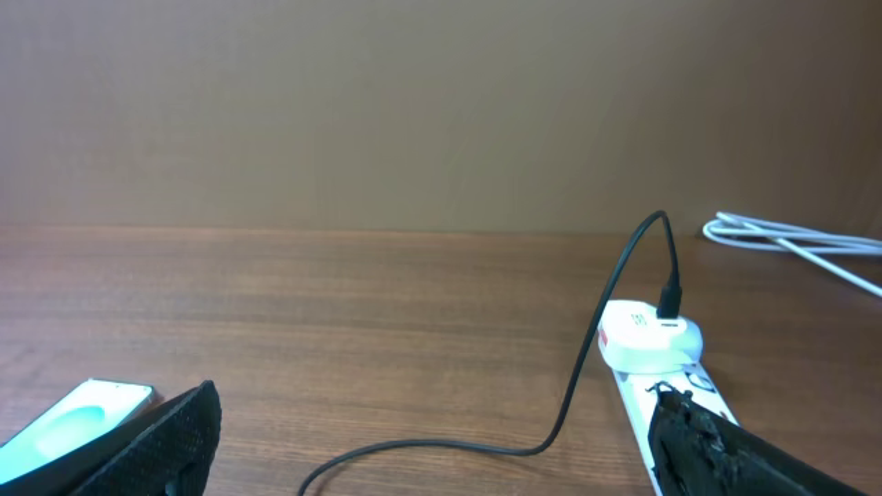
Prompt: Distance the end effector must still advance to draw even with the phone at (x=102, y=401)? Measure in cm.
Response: 18.8 cm

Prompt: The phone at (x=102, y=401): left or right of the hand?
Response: left

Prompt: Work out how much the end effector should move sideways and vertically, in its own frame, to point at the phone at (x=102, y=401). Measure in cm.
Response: left 25.9 cm, down 18.0 cm

